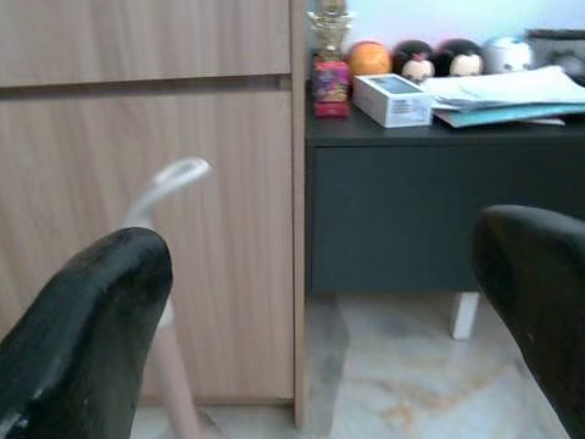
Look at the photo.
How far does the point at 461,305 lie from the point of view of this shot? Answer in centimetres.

Seen from the camera, the point at 461,305 lies at a depth of 115.1 cm.

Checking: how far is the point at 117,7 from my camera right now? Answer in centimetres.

The point at 117,7 has a depth from the camera of 59.0 cm.

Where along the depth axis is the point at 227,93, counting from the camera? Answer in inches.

From the lens, the point at 227,93 is about 25.6 in away.

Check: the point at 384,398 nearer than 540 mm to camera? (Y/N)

N.

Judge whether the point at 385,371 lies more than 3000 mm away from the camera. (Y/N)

N.

